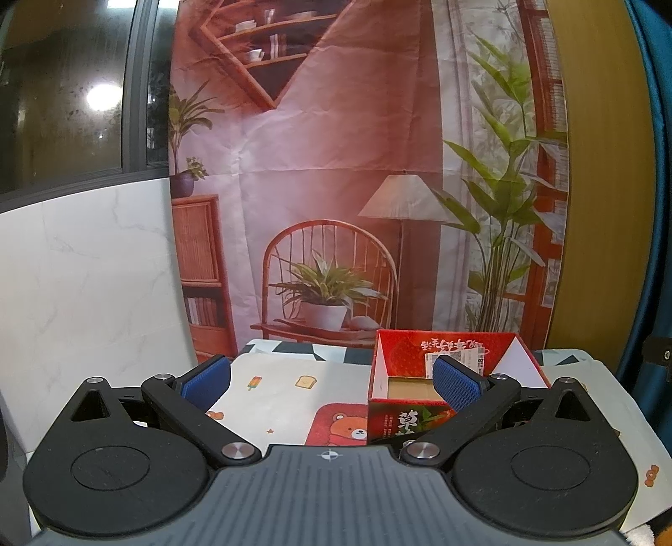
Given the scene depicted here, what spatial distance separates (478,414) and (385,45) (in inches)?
33.13

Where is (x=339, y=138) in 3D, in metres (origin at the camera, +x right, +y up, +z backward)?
(0.021, 0.357, -0.739)

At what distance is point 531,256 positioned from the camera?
0.730 metres

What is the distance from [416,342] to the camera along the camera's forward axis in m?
0.603

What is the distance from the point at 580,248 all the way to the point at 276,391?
2.867 feet

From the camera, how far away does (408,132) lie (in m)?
0.698

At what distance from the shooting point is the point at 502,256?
0.753m

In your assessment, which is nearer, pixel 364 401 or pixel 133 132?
pixel 364 401

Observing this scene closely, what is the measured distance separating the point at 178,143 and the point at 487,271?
38.84 inches

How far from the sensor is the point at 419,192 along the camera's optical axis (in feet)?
2.450

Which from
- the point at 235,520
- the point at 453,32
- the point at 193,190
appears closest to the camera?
the point at 235,520

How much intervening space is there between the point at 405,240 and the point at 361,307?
0.230 metres

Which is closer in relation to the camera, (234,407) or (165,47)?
(234,407)

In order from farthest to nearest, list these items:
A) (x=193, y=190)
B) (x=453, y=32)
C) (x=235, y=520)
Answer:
1. (x=193, y=190)
2. (x=453, y=32)
3. (x=235, y=520)

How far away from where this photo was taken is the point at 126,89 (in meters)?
0.910

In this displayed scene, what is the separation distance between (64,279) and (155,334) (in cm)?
45.5

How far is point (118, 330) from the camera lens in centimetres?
98.9

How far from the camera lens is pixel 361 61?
0.649 metres

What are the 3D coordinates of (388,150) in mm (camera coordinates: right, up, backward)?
(142, 321, -727)

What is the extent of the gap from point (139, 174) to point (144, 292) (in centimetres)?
46.9

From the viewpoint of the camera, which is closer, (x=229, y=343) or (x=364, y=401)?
(x=364, y=401)

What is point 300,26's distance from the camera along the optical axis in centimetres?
63.1

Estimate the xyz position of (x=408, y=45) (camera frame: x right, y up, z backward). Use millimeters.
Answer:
(193, 593, -609)
